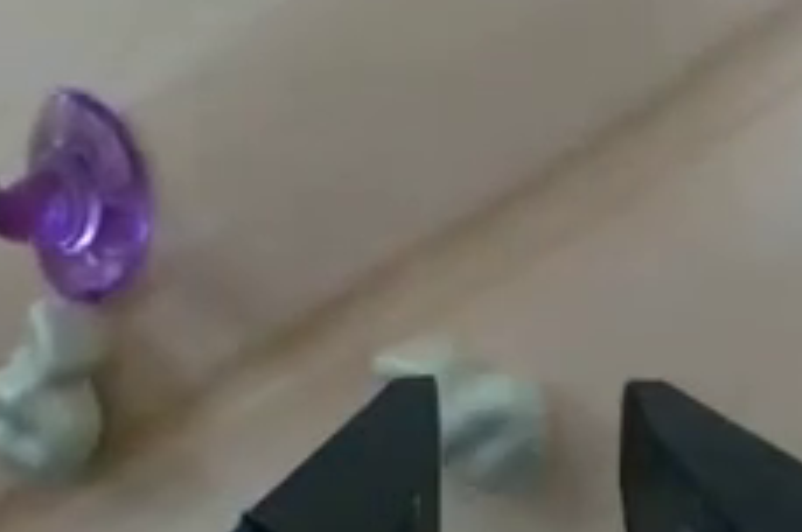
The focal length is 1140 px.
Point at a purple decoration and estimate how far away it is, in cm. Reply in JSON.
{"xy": [75, 208], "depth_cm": 13.4}
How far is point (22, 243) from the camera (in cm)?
13.5
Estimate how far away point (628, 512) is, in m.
0.101
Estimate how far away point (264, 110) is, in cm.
12.9
